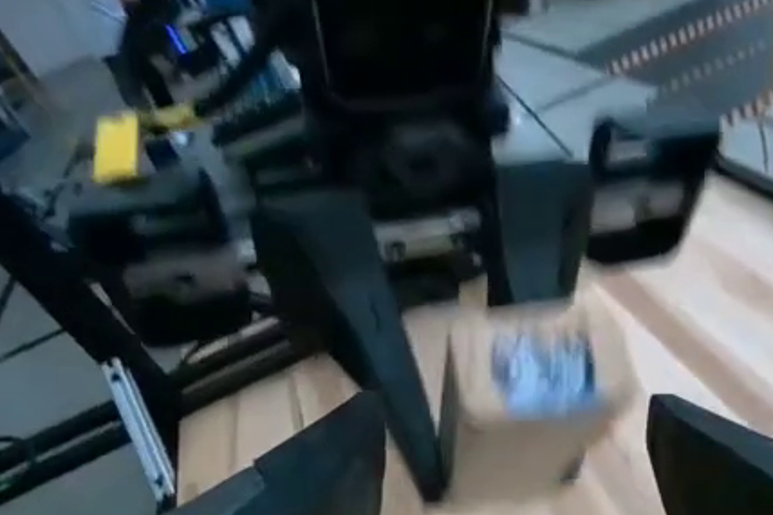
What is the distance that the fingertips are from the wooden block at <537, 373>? I'd put it at 2.0 cm.
